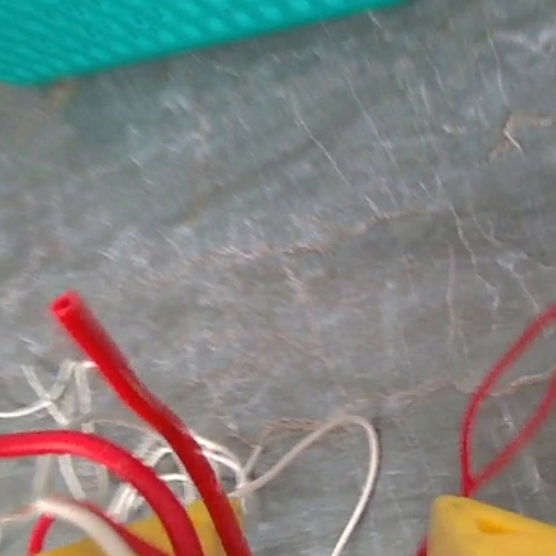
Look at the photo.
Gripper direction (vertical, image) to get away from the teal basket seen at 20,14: down.
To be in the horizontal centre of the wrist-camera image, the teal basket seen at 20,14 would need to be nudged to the right.
